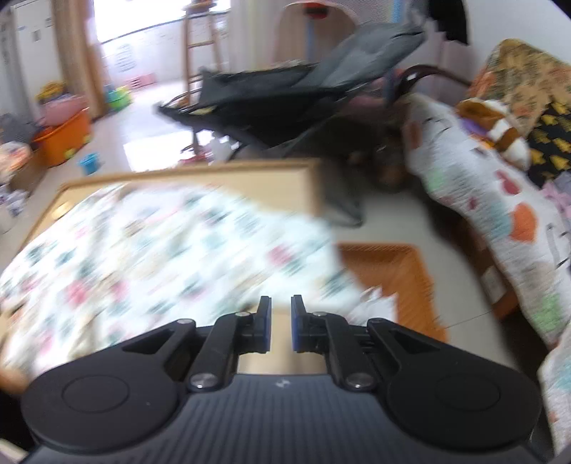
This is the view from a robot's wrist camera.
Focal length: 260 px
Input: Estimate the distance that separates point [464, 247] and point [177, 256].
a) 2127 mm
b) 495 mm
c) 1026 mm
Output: c) 1026 mm
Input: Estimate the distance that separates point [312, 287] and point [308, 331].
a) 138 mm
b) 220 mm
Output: a) 138 mm
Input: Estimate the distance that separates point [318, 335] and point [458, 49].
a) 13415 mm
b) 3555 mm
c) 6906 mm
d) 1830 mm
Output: d) 1830 mm
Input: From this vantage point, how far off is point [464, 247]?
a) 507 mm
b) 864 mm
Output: b) 864 mm
